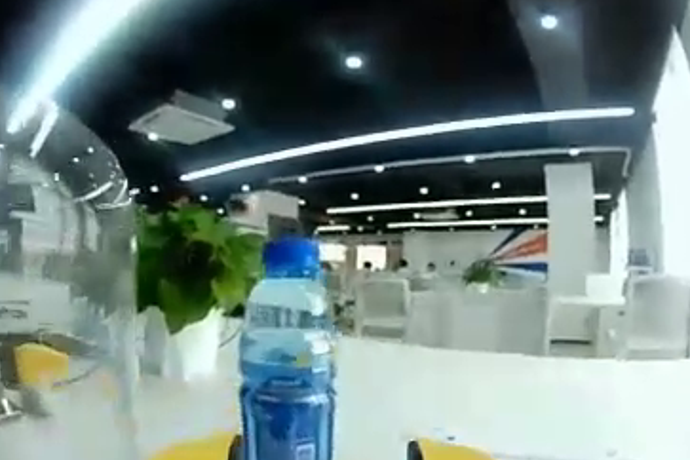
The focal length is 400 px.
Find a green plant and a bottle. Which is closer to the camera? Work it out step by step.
Green plant: pixel (200, 267), depth: about 61.3 cm
Bottle: pixel (287, 400), depth: about 24.3 cm
Depths: 24.3 < 61.3
Closer to the camera: bottle
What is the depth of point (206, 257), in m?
0.613
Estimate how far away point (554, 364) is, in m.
0.817
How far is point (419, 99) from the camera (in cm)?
367.8
